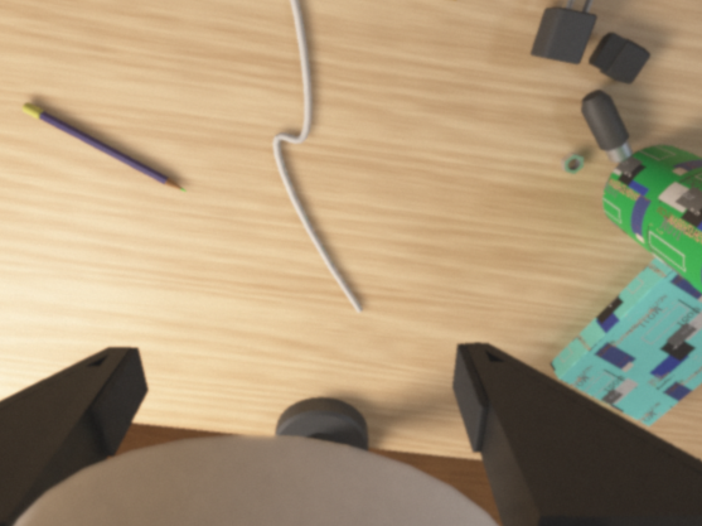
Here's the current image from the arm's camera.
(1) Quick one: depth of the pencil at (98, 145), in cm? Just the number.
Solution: 33.1
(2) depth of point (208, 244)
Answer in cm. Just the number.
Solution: 37.4
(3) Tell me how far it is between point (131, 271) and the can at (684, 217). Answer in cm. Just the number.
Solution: 38.3
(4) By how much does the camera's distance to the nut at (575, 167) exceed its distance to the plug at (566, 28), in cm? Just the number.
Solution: 6.2
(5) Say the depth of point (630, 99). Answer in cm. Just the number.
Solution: 32.8
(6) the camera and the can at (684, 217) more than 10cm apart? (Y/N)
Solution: Y.
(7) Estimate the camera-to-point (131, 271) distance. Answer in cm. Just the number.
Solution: 38.4
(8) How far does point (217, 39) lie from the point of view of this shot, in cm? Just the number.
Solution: 30.7
